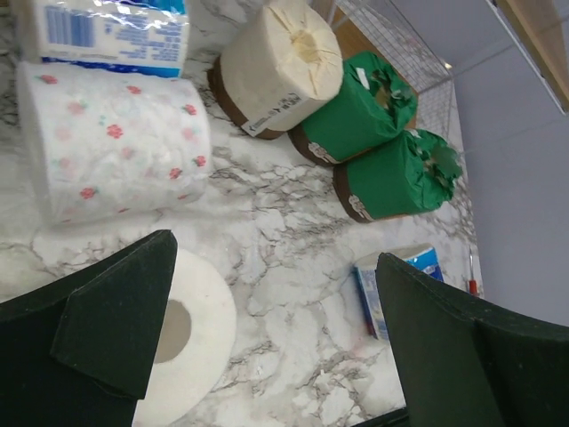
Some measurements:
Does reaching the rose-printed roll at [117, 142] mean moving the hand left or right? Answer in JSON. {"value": "left"}
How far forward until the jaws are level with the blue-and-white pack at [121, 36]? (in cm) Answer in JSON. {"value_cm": 19.1}
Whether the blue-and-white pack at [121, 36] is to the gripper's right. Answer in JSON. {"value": false}
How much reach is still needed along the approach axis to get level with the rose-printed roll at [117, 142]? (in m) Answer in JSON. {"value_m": 0.107}
